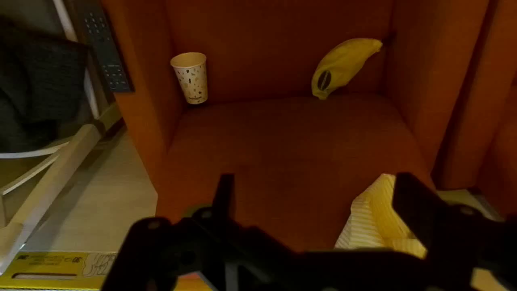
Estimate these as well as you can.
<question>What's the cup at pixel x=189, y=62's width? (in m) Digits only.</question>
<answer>0.070</answer>
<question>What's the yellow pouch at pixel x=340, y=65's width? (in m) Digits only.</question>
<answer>0.088</answer>
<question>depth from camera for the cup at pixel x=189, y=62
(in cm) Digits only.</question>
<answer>75.8</answer>
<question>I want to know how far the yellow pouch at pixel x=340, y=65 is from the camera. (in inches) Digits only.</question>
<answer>29.3</answer>
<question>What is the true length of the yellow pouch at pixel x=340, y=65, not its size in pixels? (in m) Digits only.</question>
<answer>0.188</answer>
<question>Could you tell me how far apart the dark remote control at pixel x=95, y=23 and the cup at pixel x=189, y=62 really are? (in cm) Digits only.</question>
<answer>25.6</answer>
